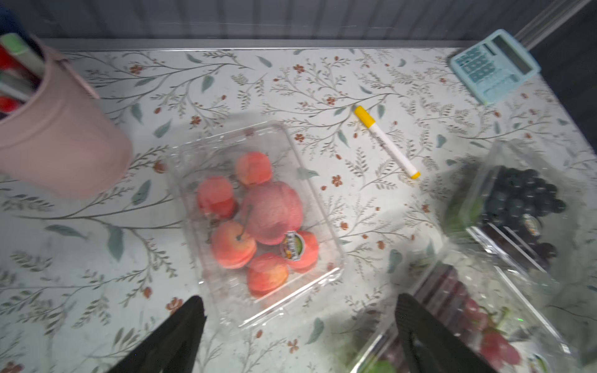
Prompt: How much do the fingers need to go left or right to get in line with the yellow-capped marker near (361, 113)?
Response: Right by 0.102 m

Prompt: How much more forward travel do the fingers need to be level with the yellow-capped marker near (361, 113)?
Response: 0.287 m

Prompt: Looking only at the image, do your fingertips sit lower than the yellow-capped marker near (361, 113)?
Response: Yes

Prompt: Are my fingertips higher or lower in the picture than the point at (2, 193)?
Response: Lower

